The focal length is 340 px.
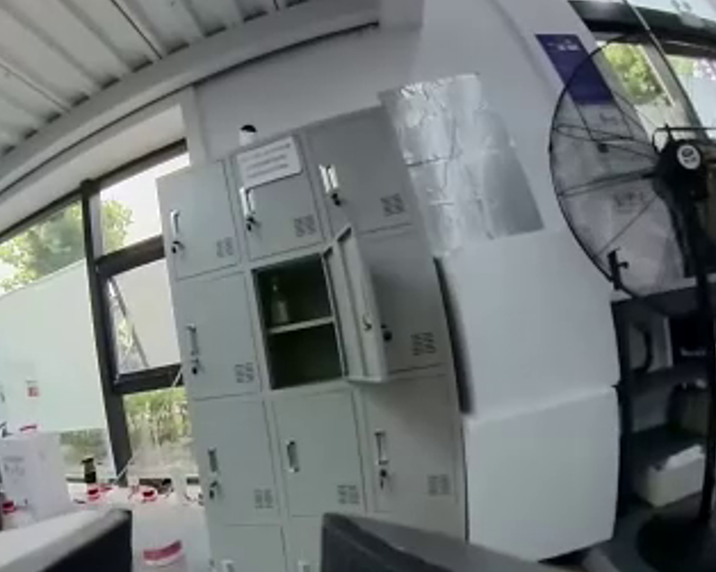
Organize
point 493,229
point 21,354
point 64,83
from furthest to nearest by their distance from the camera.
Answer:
point 21,354
point 64,83
point 493,229

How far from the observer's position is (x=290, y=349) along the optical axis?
4.287 ft

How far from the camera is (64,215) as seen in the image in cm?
201.0

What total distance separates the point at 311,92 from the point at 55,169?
173.6 centimetres

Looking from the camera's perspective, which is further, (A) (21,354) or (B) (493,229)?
(A) (21,354)

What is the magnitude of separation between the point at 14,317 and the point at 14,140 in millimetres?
1451

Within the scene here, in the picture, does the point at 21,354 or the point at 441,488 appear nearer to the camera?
the point at 441,488

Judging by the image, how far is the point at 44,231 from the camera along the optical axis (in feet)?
6.548

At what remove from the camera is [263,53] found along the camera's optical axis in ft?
5.875

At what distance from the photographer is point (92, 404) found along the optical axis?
1727 millimetres

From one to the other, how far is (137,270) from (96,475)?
54.76 inches

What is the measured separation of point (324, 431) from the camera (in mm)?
1048

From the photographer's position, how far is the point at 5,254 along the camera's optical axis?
1972 millimetres

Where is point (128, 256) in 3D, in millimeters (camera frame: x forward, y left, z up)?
(1884, 1425, 243)

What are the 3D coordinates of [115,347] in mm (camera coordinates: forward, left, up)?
(1805, 1529, -366)

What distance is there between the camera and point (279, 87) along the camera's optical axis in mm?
1761

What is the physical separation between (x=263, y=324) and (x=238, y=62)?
159.4cm

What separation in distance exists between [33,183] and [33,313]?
103.2 cm

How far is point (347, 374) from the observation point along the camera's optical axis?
3.546 ft

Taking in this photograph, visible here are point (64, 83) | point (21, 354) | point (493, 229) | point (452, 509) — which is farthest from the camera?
point (21, 354)

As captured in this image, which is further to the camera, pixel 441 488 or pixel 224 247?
pixel 224 247

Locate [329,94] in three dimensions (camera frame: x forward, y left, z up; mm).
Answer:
(1739, 90, 975)

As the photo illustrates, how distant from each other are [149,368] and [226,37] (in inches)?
80.17
